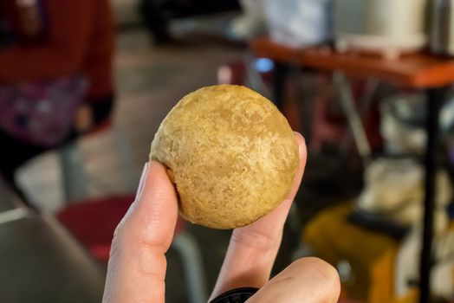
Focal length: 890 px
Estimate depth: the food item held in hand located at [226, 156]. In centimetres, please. 28.5
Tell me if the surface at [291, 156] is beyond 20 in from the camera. nope
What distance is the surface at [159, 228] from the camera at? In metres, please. 0.268
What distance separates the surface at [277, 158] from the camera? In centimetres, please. 29.2
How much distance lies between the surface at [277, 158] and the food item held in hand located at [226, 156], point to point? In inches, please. 0.7
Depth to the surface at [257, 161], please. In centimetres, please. 28.8
